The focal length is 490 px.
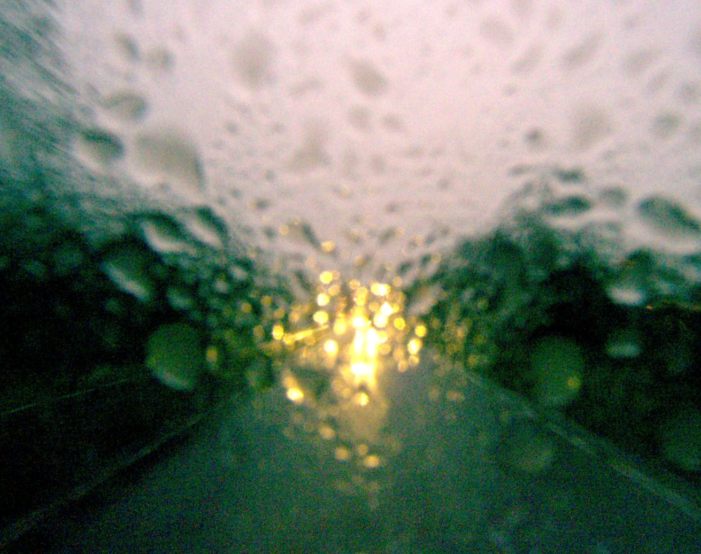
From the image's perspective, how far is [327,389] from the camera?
35.7 feet

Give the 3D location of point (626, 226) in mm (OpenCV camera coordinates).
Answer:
(8501, -1519, 14797)

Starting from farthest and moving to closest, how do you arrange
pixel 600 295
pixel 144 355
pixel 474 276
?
pixel 474 276 → pixel 144 355 → pixel 600 295

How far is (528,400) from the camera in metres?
8.55

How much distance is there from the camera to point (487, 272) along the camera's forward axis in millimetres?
30415

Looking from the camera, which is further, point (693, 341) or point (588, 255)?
point (588, 255)

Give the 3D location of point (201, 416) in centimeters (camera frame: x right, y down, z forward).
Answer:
(-258, 244, 841)

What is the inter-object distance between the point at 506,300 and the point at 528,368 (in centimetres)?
1456

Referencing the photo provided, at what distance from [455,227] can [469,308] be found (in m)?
7.38

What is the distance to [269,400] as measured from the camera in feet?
31.8

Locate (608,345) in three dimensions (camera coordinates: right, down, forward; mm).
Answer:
(8722, 2289, 15896)

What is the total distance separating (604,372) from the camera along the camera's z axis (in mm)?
12767

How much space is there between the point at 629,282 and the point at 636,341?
2.04 meters

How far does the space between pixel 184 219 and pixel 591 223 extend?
27332 mm

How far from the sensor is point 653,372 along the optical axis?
39.0 feet

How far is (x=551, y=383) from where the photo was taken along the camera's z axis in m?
10.2

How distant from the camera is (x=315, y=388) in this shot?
11.2 metres

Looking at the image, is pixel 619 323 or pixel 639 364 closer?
pixel 639 364

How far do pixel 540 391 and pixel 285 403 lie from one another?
4.94m

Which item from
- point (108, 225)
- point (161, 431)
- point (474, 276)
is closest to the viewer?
point (161, 431)

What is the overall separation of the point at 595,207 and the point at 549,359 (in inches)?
223

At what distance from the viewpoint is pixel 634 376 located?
11476mm
